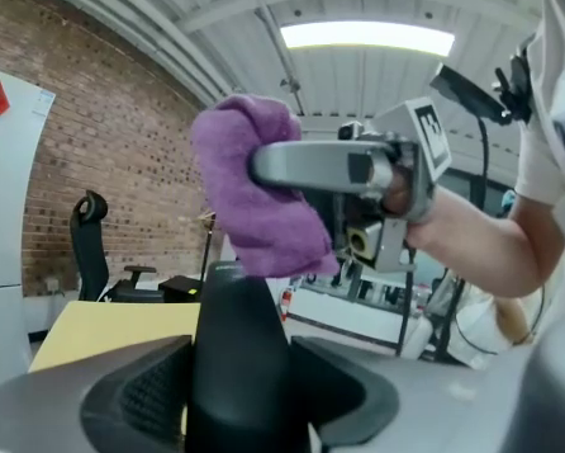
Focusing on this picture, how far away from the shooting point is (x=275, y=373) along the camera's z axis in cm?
8.2

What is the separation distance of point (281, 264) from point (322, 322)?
2.81 meters

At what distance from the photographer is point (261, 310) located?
113mm

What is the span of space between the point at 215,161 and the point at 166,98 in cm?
204.5

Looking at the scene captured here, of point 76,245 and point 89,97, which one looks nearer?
point 76,245

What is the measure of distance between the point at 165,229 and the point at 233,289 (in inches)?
76.41

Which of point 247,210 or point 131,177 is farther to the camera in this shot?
point 131,177

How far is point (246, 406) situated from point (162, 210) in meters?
1.96

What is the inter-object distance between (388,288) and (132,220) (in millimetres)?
3125

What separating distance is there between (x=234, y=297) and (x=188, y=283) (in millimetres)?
1689

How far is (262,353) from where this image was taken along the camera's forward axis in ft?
0.30

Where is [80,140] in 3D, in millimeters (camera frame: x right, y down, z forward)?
(-1305, -644, 788)

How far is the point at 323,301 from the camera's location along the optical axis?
8.440 ft

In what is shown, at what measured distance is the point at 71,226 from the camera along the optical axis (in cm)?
51.3

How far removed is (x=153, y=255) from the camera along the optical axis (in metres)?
1.59

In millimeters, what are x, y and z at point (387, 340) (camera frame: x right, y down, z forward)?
(1518, 1515, 2318)

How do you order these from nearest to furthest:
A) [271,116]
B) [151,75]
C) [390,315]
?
[271,116], [151,75], [390,315]

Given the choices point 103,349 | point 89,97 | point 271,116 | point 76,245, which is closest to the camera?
point 271,116

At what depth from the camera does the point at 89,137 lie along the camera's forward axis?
847 mm

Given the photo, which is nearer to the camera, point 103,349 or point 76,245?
point 103,349

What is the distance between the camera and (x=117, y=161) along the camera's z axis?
3.608 feet

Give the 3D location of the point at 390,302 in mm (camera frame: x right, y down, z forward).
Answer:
(1535, 1002, 2450)

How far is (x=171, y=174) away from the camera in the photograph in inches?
65.75
